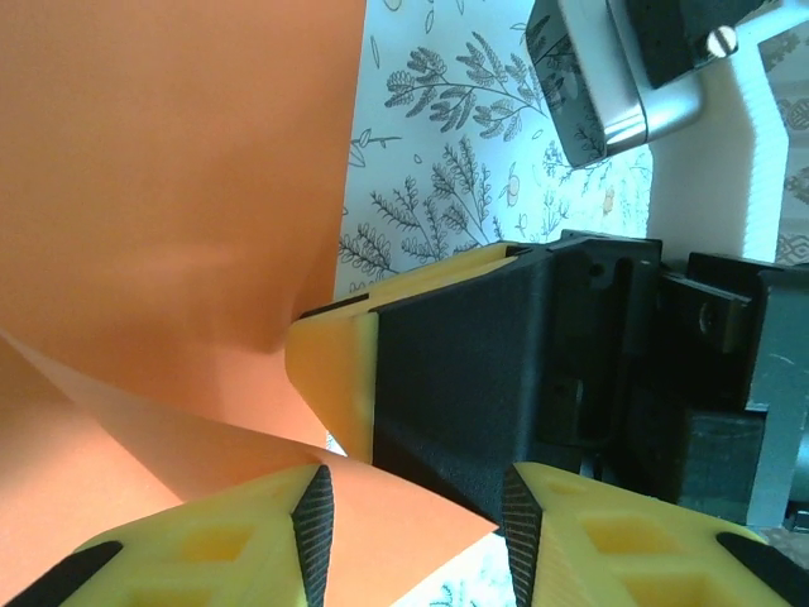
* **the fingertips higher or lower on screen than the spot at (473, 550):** higher
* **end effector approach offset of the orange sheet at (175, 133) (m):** 0.04
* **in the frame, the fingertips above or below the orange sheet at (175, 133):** below
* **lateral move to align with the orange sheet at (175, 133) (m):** left by 0.05
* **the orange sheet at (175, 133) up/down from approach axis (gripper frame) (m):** up by 0.06
